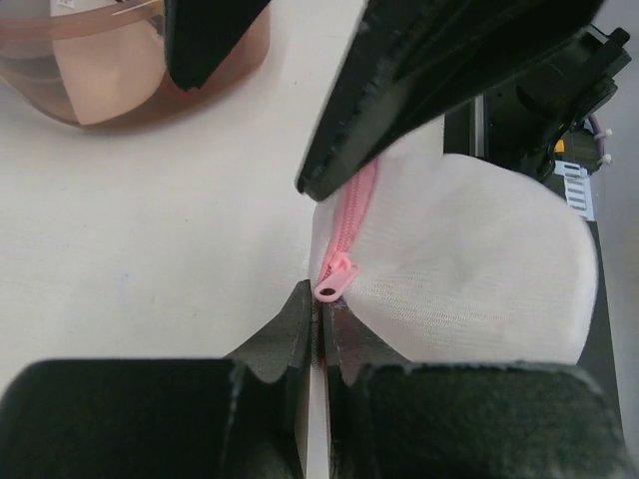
Measure the straight-line distance from the pink zipper at [351, 215] to the point at [55, 73]. (in inches) Digits only. -> 16.4
What is the distance between the camera and the pink zipper at [351, 215] in inches? Digits only. -> 6.1
Work out which of the point at [45, 312] and the point at [496, 84] is closer to the camera. -> point at [496, 84]
Is the point at [313, 173] farther from the camera than the point at [58, 293]? (yes/no) -> no
Checking: how far is the point at [171, 343] from my camera right now in inches? Digits only. -> 13.9
How far is the point at [313, 173] from the point at [45, 312] in inches? Digits only. -> 14.5
Estimate how far from the lens the point at [55, 73] is. (in inches) Digits only. -> 15.9
How far off is the point at [94, 252] from whoever took this picture in inches? Digits only. -> 14.9
